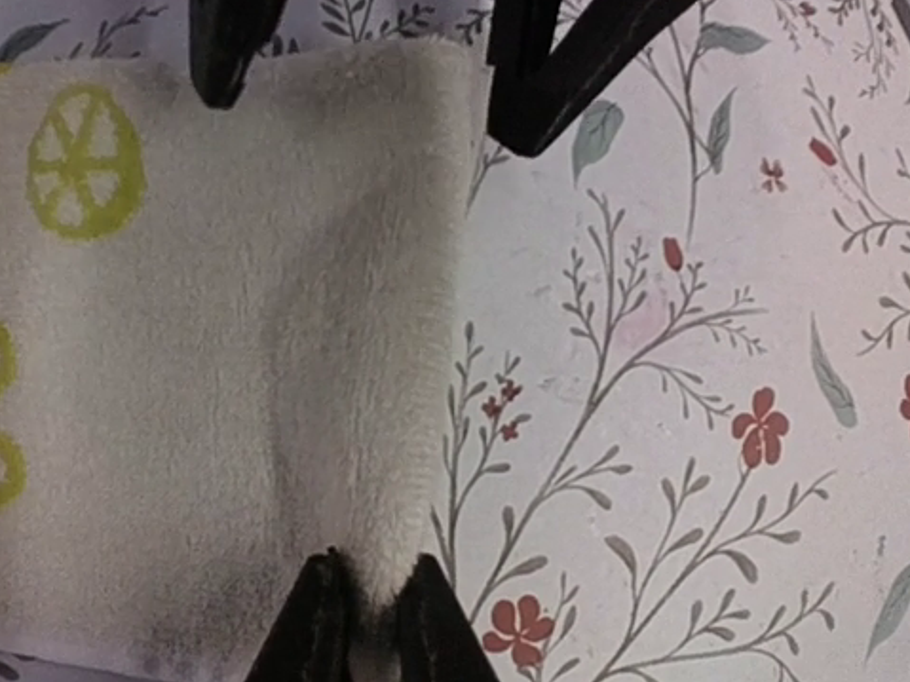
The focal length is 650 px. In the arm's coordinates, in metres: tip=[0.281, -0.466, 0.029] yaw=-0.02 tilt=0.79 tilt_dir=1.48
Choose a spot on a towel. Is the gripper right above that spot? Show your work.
Towel: at (113, 337)
Where the gripper would land: (372, 578)
Offset right in the picture ≈ -0.050 m
Offset up in the picture ≈ 0.041 m
Picture right, in the arm's axes = (cos(yaw), sin(yaw)) = (cos(-0.02), sin(-0.02)) = (1.000, -0.020)
Picture up, in the arm's axes = (-sin(yaw), cos(yaw)) = (0.020, 1.000)
Move = offset right × picture right + offset up × picture up = -0.050 × (1.000, -0.020) + 0.041 × (0.020, 1.000) = (-0.049, 0.042) m
New position = tip + move = (0.281, -0.466) + (-0.049, 0.042) = (0.232, -0.424) m
Distance to move = √((-0.049)² + 0.042²) = 0.065 m
Lined up (within 0.02 m)? 0.065 ≥ 0.02, so no
